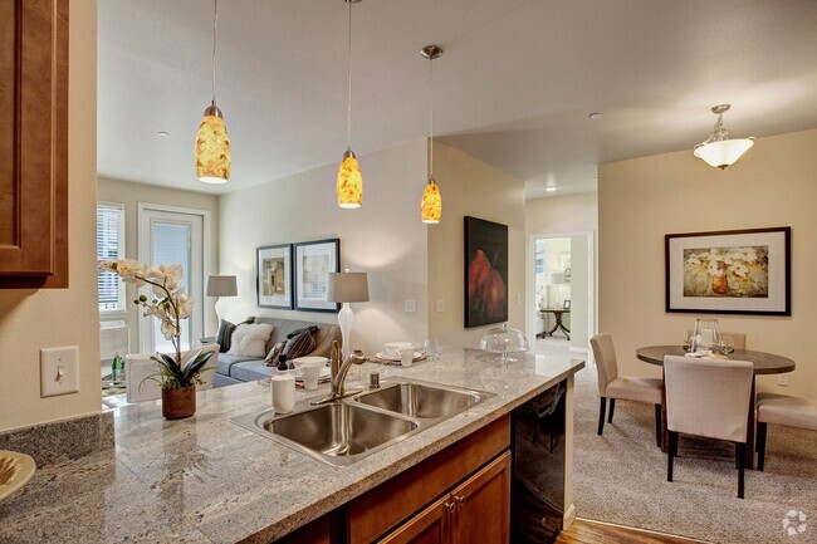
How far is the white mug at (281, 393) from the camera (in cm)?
145.9
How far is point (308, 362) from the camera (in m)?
1.86
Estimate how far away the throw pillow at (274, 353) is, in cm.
436.1
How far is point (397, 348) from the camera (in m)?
2.49
